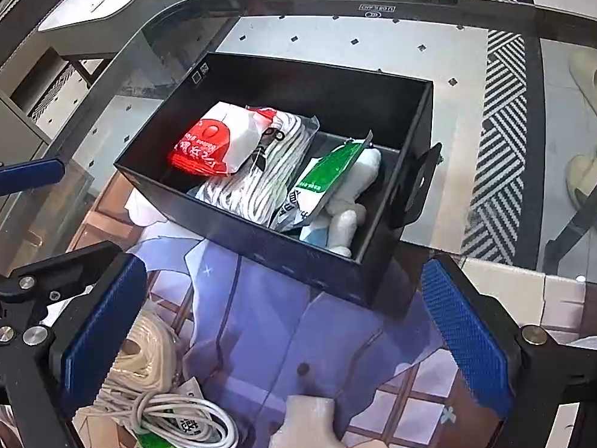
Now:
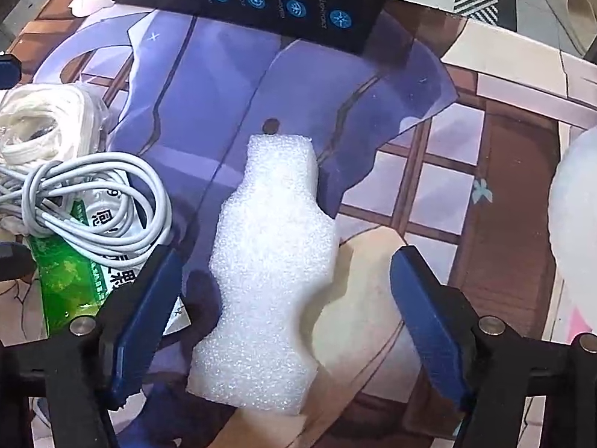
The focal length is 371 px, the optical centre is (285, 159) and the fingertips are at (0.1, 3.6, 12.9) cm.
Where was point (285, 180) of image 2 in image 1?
[312, 427]
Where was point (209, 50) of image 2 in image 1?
[255, 295]
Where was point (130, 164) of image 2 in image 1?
[208, 407]
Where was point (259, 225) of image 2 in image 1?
out of view
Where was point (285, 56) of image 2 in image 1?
[313, 309]
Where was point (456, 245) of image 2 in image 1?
out of view
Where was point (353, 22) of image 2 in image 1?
[362, 300]
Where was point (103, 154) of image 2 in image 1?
[185, 389]
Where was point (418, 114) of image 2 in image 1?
[409, 360]
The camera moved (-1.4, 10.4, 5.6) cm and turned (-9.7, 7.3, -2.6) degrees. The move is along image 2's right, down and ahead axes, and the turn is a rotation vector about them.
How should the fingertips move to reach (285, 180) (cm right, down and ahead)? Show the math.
Match in image 1: (312, 427)
Lens distortion: too large to triangulate
Estimated depth ≈ 12.1 cm
Right of the camera = (x - centre x) × depth / focal length = (285 - 285) × 12.1 / 371 = 0.0 cm
Down from the camera = (y - centre y) × depth / focal length = (180 - 159) × 12.1 / 371 = 0.7 cm
Offset = (right, down, depth) - fingertips = (0.0, 0.7, 12.1) - (0.1, 3.6, 12.9) = (-0.1, -2.9, -0.8) cm
Between the fingers? no
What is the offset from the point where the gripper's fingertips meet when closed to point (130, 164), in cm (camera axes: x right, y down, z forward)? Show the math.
Match in image 1: (208, 407)
Lens distortion: too large to triangulate
Estimated depth ≈ 12.7 cm
Right of the camera ≈ -5.7 cm
Down from the camera ≈ 0.2 cm
Offset = (right, down, depth) - fingertips = (-5.7, 0.2, 12.7) - (0.1, 3.6, 12.9) = (-5.8, -3.4, -0.2) cm
Between the fingers? no
